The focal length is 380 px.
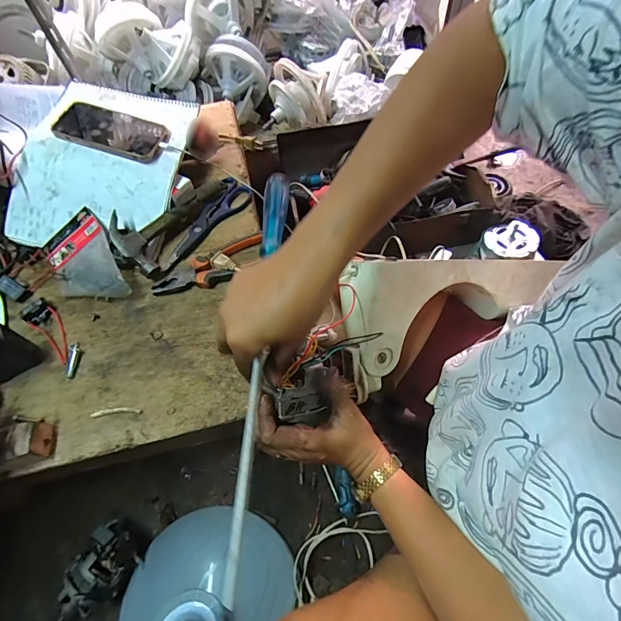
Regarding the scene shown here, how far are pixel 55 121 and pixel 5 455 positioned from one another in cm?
49.3

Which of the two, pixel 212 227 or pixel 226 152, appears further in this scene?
pixel 226 152

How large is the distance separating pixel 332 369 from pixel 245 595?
0.466 meters

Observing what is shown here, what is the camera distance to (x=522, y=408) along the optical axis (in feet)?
0.824

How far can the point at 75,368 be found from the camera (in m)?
0.510

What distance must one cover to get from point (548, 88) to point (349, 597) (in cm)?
43.2

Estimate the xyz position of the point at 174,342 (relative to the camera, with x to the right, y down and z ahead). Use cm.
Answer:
(-18.6, 4.3, 52.3)

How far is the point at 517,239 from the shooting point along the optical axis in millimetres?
862

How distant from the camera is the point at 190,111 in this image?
2.137 feet

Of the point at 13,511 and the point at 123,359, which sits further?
the point at 13,511

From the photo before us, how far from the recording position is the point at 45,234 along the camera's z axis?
0.605 m

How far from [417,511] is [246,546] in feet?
1.350

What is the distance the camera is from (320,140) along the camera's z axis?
0.910 m

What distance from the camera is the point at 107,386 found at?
19.53 inches

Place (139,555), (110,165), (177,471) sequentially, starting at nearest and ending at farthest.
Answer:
1. (110,165)
2. (139,555)
3. (177,471)

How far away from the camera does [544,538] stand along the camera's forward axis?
0.210 meters

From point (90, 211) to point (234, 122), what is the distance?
0.330 metres

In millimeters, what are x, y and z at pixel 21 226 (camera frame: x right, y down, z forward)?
(-449, -130, 594)

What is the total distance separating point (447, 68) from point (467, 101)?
0.026 metres

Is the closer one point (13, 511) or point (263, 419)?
point (263, 419)

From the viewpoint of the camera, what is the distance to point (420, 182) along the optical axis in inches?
11.69

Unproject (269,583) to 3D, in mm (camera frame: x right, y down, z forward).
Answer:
(-67, 443, 620)

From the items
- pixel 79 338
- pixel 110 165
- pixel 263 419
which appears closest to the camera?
pixel 263 419
